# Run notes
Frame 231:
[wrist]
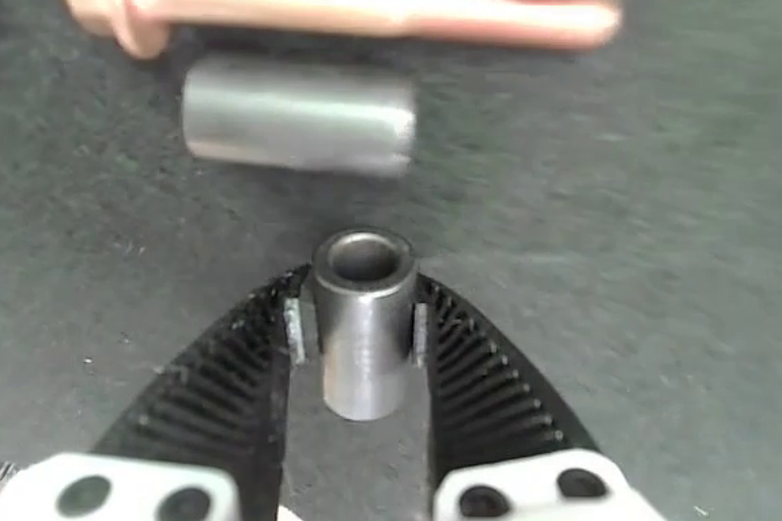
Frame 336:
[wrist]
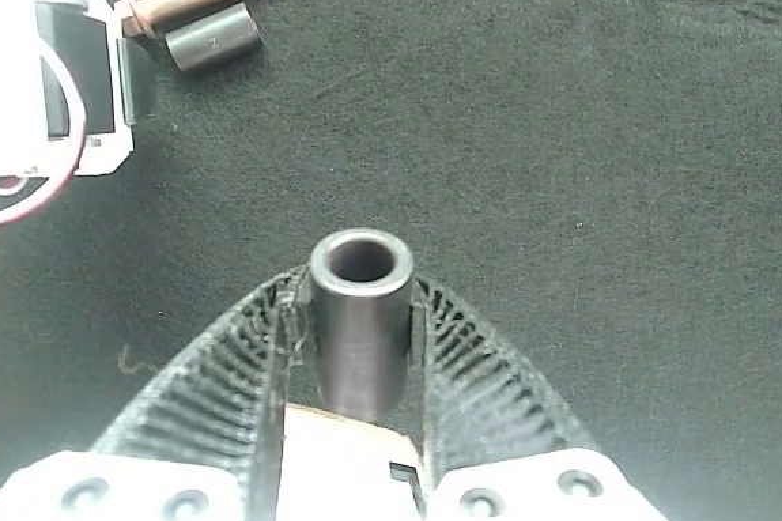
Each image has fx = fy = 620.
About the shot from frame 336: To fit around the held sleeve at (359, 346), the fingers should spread 2 cm.
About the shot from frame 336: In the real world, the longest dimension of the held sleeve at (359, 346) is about 4 cm.
